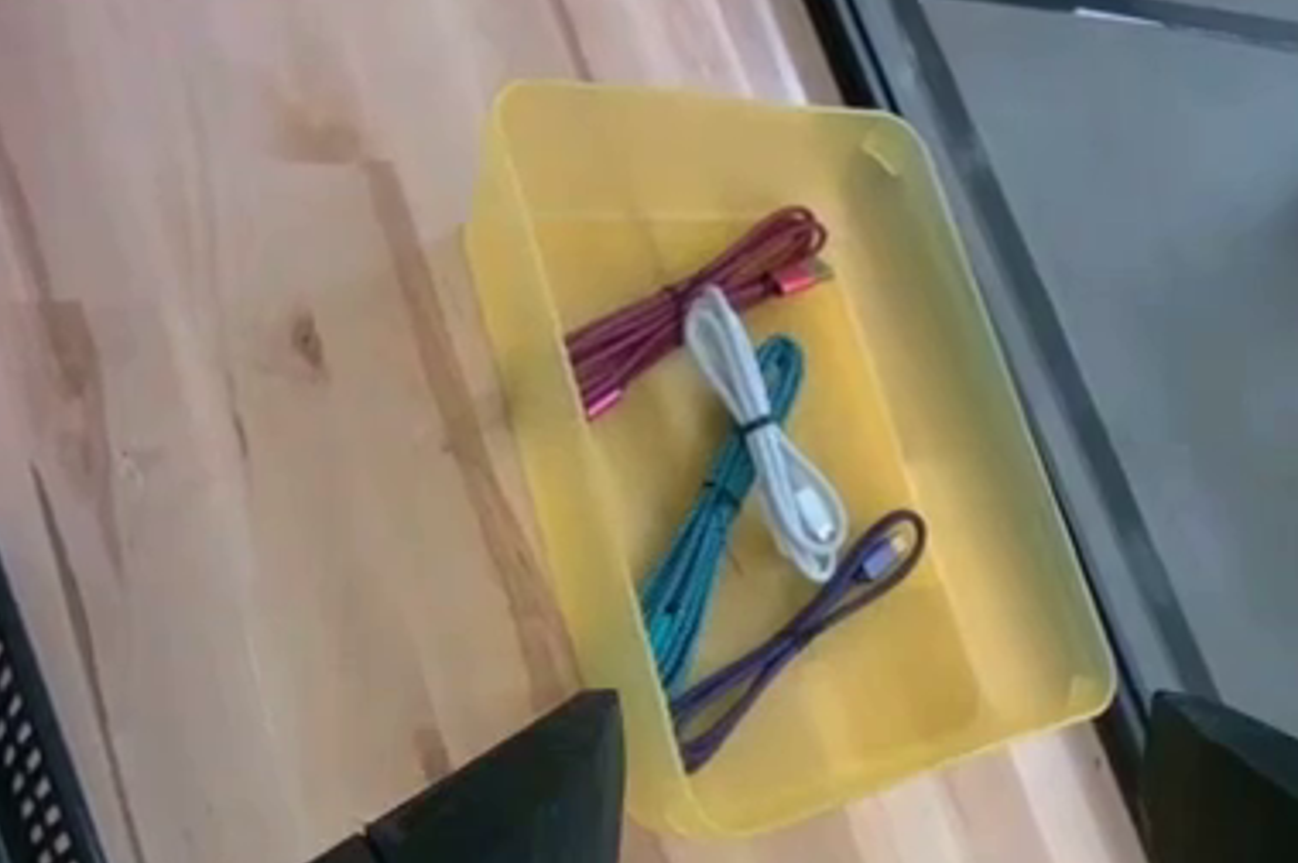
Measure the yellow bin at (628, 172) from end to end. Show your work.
Physical size ≈ 27.2 cm
Endpoints: (641, 89), (889, 782)
Size in pixels = sqrt((889 - 641)^2 + (782 - 89)^2) = 736 px
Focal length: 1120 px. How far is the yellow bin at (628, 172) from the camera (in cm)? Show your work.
Distance from the camera = focal length * physical size / size in pixels = 1120 * 27.2 / 736 = 41.4 cm
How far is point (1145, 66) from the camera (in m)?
2.409
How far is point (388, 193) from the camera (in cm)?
40.0
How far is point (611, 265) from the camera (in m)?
0.440
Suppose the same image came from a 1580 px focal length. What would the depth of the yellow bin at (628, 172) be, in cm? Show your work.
Distance from the camera = focal length * physical size / size in pixels = 1580 * 27.2 / 736 = 58.4 cm
